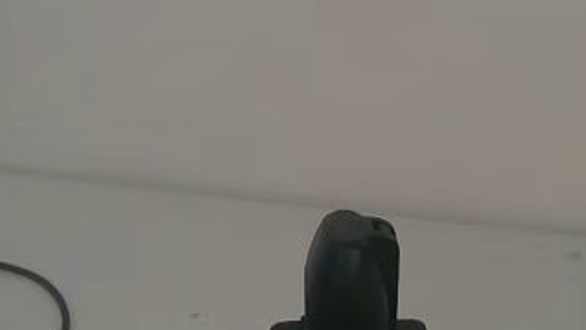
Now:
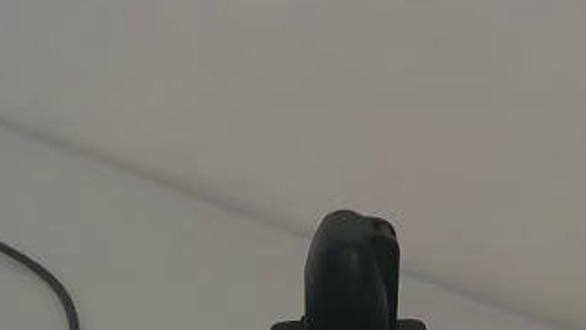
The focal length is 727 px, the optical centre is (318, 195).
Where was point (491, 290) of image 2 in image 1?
[380, 203]
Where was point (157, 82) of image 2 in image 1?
[77, 99]
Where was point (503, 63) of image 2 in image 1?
[345, 27]
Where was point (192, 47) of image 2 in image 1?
[99, 64]
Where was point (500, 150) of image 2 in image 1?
[359, 93]
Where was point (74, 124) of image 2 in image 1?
[14, 149]
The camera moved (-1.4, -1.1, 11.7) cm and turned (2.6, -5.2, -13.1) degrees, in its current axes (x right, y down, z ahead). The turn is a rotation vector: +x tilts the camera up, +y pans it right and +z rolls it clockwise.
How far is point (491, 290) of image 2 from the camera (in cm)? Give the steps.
Same point in image 1: (380, 203)
Lens distortion: small
Corrected for the turn = (380, 203) rotated by (-2.6, 5.2, 13.1) degrees = (440, 258)
Parallax in x = 440 - 491 = -51 px
Pixels from centre = 440 - 318 = 122 px
Depth = (focal length × move right - pixels from centre × move ahead) / parallax = (727 × (-1.4) - 122 × 11.7) / (-51) = (-1017.8 - 1427.4) / (-51) = -2445.2 / (-51) = 47.9 cm
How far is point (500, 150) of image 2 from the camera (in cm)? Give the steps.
Same point in image 1: (359, 93)
Lens distortion: small
Corrected for the turn = (359, 93) rotated by (-2.6, 5.2, 13.1) degrees = (443, 145)
Parallax in x = 443 - 500 = -57 px
Pixels from centre = 443 - 318 = 125 px
Depth = (focal length × move right - pixels from centre × move ahead) / parallax = (727 × (-1.4) - 125 × 11.7) / (-57) = (-1017.8 - 1462.5) / (-57) = -2480.3 / (-57) = 43.5 cm
